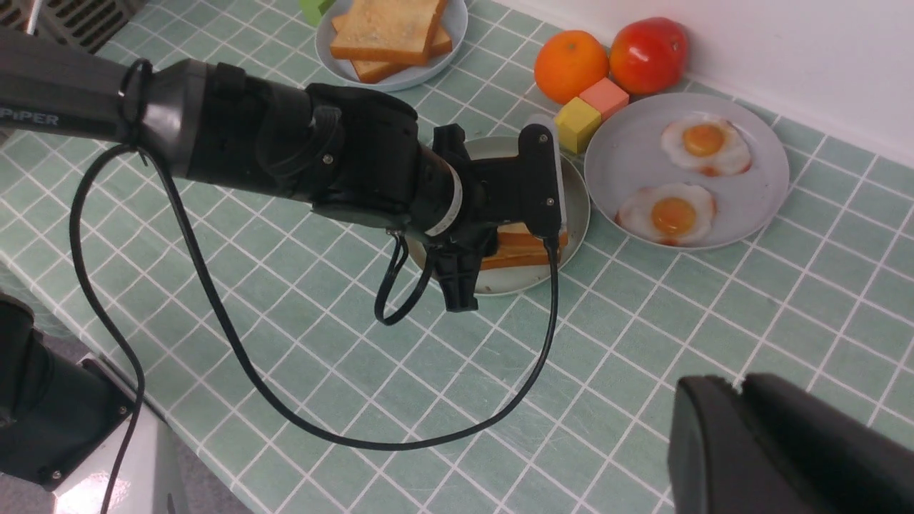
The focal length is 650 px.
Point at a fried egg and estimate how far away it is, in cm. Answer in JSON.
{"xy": [668, 213], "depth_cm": 61.6}
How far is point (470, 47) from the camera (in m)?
0.785
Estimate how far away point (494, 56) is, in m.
0.772
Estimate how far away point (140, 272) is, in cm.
68.6
